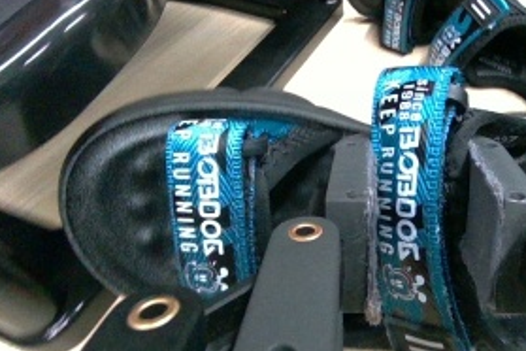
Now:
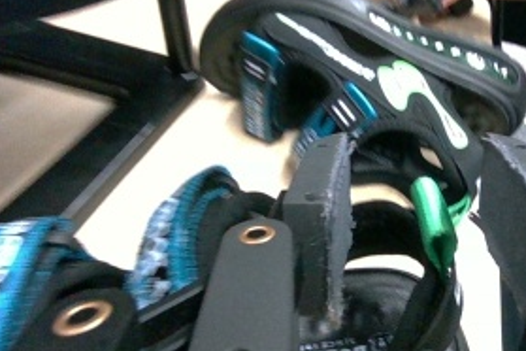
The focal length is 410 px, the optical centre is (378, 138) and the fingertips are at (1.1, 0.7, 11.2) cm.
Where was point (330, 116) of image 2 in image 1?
[469, 12]
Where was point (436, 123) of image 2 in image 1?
out of view
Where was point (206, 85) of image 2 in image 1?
[344, 11]
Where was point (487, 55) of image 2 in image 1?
out of view
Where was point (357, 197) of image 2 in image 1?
[480, 97]
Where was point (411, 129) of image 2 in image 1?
out of view
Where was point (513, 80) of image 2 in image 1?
out of view
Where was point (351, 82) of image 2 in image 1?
out of view
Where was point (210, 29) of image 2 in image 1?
out of view
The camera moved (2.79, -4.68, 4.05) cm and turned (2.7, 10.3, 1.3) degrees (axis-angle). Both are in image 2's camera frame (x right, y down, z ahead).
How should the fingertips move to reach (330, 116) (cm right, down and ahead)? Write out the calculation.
Match in image 1: (469, 12)
Lens distortion: small
Without the rotation = (469, 12) rotated by (-2.7, -10.3, -1.3) degrees = (391, 34)
Disparity in y = 34 − 116 = -82 px
Pixels from centre = 34 − 138 = -104 px
Depth = (focal length × move down − pixels from centre × move ahead) / disparity = (410 × (-4.68) − (-104) × 4.05) / (-82) = (-1918.8 − (-421.2)) / (-82) = -1497.6 / (-82) = 18.3 cm
Right of the camera = (x − centre x) × depth / focal length = (330 − 378) × 18.3 / 410 = -2.1 cm
Down from the camera = (y − centre y) × depth / focal length = (116 − 138) × 18.3 / 410 = -1.0 cm
From the fingertips = (right, down, depth) − fingertips = (-2.1, -1.0, 18.3) − (1.1, 0.7, 11.2) = (-3.2, -1.7, 7.1) cm
Between the fingers? no
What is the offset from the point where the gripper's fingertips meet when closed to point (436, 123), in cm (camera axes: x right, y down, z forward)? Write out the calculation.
Match in image 1: out of view, so can't triangulate
Estimated depth ≈ 19.4 cm
Right of the camera = (x − centre x) × depth / focal length = (436 − 378) × 19.4 / 410 = 2.7 cm
Down from the camera = (y − centre y) × depth / focal length = (123 − 138) × 19.4 / 410 = -0.7 cm
From the fingertips = (right, down, depth) − fingertips = (2.7, -0.7, 19.4) − (1.1, 0.7, 11.2) = (1.6, -1.4, 8.2) cm
Between the fingers? no
